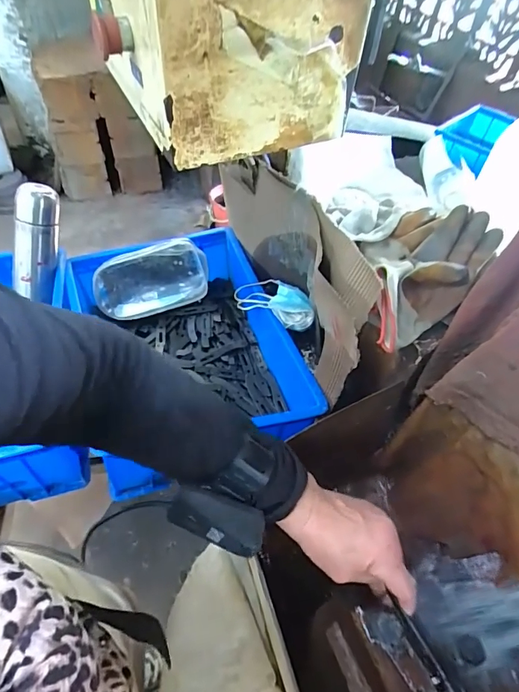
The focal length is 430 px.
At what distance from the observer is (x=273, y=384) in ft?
2.286

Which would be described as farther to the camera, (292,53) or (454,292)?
(454,292)

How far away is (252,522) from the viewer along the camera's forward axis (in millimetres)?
322

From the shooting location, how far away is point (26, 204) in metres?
0.640

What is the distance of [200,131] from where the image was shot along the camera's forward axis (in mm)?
399

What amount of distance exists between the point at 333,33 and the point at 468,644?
60.4 cm

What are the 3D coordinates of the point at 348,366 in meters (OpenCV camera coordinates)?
(0.111, 0.026, 0.530)

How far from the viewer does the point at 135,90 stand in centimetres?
45.0

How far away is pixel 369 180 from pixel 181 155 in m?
0.361

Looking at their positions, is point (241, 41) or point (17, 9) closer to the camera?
point (241, 41)

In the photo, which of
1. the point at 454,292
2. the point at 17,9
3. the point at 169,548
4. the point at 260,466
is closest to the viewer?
the point at 260,466

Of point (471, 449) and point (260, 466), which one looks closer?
point (260, 466)

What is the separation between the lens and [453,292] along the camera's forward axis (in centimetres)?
47.9

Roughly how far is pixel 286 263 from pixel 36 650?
0.562m

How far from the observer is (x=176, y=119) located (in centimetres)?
38.2

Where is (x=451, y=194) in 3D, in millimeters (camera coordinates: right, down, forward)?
(275, -217, 609)

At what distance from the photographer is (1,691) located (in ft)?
0.458

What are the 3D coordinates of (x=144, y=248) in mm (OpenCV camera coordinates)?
(-200, -168, 737)

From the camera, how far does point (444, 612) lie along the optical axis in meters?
0.442

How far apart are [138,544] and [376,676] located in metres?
0.954

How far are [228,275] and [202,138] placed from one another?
0.436m

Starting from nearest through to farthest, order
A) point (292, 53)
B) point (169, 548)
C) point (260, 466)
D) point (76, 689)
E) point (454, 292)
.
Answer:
point (76, 689) → point (260, 466) → point (292, 53) → point (454, 292) → point (169, 548)

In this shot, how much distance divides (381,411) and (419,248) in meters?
0.200
